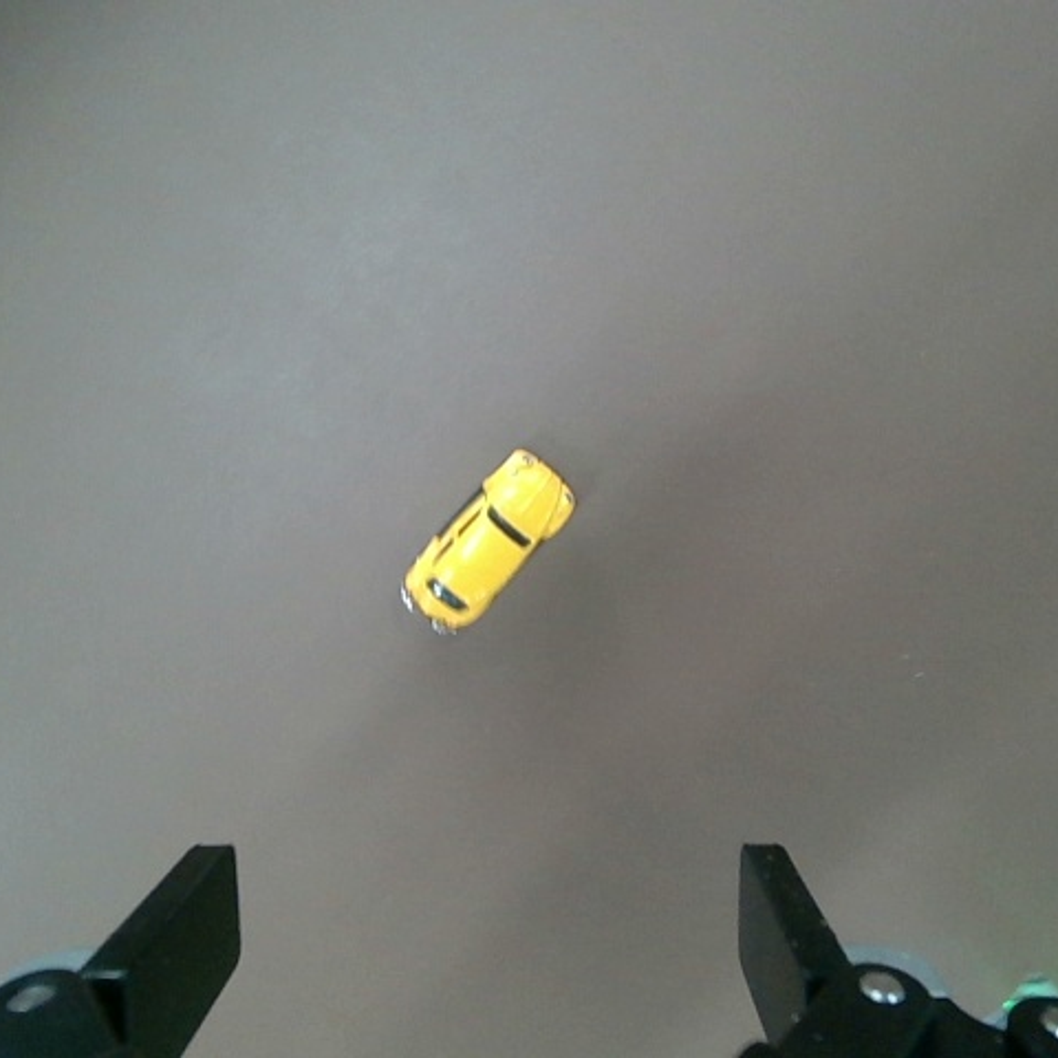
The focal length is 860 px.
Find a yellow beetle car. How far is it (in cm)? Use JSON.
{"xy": [521, 508], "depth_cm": 46.3}
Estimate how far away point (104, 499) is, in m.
0.461
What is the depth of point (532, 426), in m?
0.479
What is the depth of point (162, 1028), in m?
0.123
